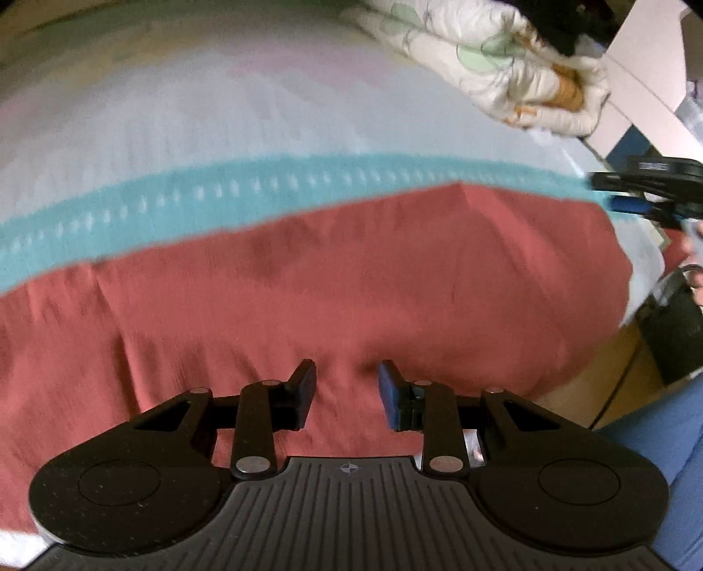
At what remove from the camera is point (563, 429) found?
6.5 cm

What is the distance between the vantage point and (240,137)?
1.025ft

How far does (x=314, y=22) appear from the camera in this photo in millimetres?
646

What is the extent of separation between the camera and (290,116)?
14.09 inches

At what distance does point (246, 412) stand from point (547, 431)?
79mm

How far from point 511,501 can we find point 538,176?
0.56 metres

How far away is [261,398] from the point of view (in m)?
0.09

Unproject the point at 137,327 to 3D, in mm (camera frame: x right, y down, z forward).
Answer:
(-141, 17, 181)

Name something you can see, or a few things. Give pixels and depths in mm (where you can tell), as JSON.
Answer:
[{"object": "teal band", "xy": [308, 176]}, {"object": "bundled floral quilt", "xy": [497, 57], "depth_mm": 452}, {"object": "pale bedsheet", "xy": [220, 110], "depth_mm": 333}, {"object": "pale sheet", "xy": [185, 132], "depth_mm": 297}]

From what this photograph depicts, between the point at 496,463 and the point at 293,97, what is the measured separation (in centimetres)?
47.0

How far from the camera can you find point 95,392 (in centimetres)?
15.3

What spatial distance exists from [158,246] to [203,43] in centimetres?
54.0

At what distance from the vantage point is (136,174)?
0.25 meters

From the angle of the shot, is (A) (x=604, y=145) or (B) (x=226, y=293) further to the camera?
(A) (x=604, y=145)

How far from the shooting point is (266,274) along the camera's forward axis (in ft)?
0.69

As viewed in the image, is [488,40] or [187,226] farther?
[488,40]

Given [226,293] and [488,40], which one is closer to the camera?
[226,293]

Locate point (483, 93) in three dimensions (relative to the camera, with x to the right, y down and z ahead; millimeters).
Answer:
(255, -402, 504)
